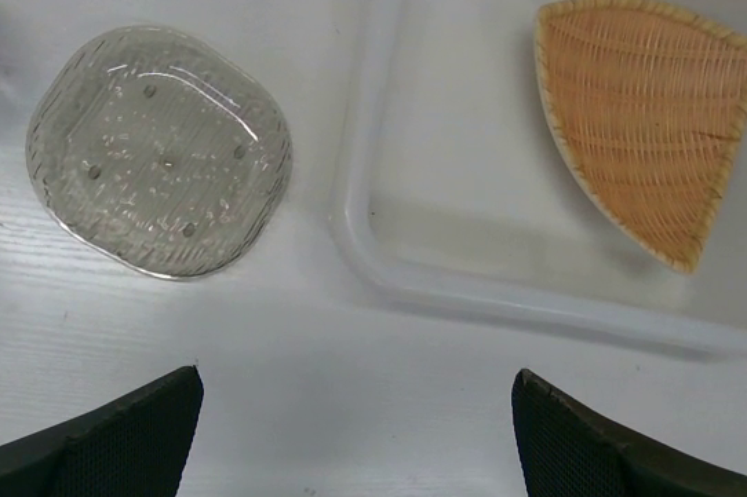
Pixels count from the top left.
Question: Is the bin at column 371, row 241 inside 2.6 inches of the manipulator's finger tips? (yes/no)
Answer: No

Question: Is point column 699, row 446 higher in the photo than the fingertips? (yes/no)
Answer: No

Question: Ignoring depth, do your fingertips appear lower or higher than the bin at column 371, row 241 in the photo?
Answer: Lower

